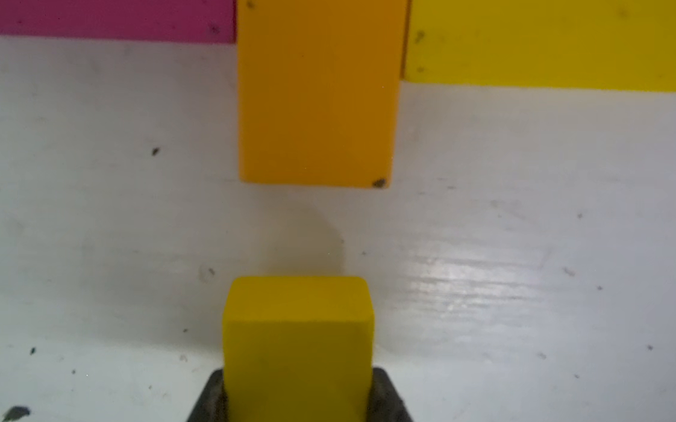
Q: Ranking the point at (478, 303) and the point at (614, 23) by distance from the camera, which comes out farther?
A: The point at (478, 303)
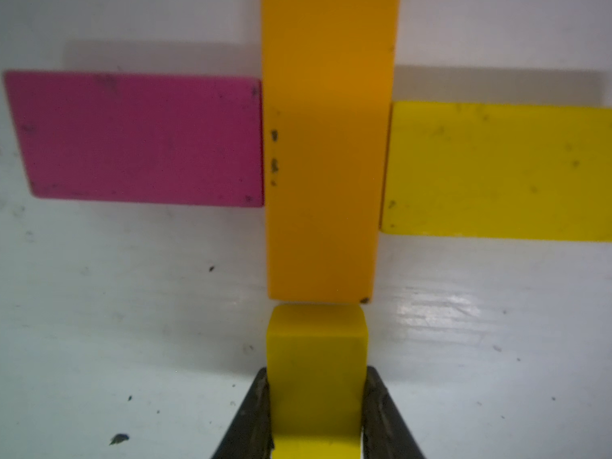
Q: Ranking the point at (143, 275) and the point at (201, 125) by distance from the camera, which comes out farther?
A: The point at (143, 275)
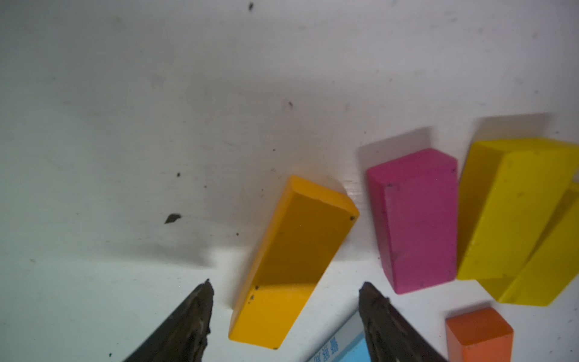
Q: Ranking the point at (473, 30) and the point at (352, 265) by distance from the camera, which comes out farther?
A: The point at (352, 265)
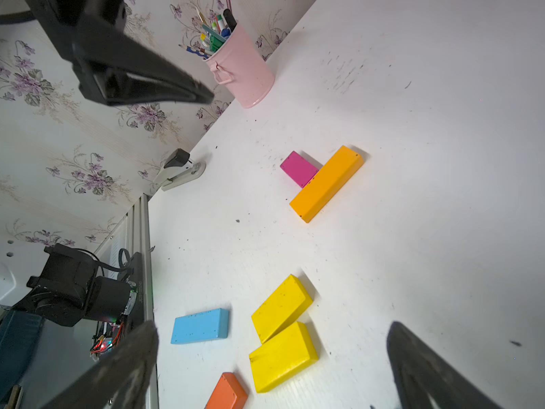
Q: Ranking the point at (40, 101) and the point at (216, 339) by distance from the camera, which comes out farther?
A: The point at (40, 101)
